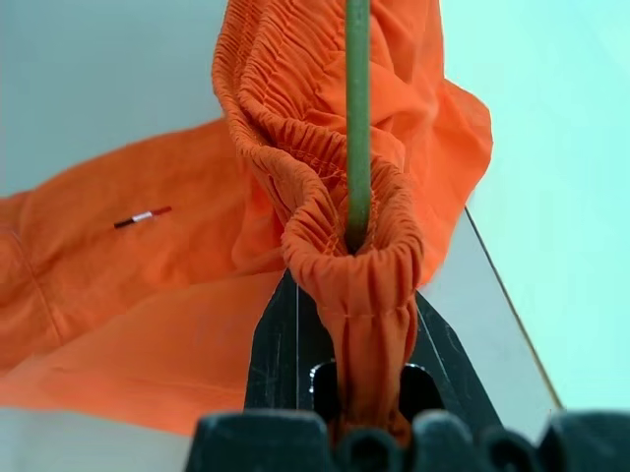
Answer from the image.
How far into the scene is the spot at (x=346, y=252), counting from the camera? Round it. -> 0.07 m.
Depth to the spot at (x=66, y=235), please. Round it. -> 0.20 m.
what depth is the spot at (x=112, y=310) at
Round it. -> 0.19 m.
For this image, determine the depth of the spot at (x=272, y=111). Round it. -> 0.11 m.
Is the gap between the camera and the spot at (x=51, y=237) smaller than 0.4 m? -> Yes.
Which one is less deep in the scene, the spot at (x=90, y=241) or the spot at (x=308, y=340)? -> The spot at (x=308, y=340).
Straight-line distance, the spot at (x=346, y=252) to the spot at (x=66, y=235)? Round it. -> 0.19 m.
